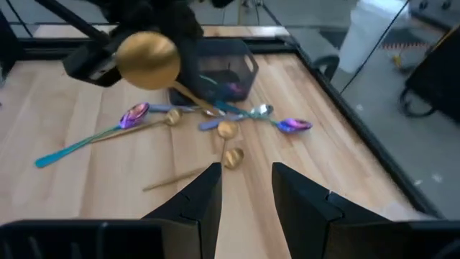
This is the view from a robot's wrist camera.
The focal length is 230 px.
### How far is the iridescent teal-handled spoon near (133, 117) from where the fingertips are?
38.4 cm

### The gold spoon near (147, 57) — depth?
15.5 cm

### Relative to the gripper, how far over to the left or right is the gold spoon near (147, 57)?
left: 6.5 cm

### Do you know how far the fingertips are from the thin handle near (48, 159)?
41.3 cm

### Which vertical way does the arm shift, in its camera's picture, to aim straight at the gold spoon near (147, 57)?
up

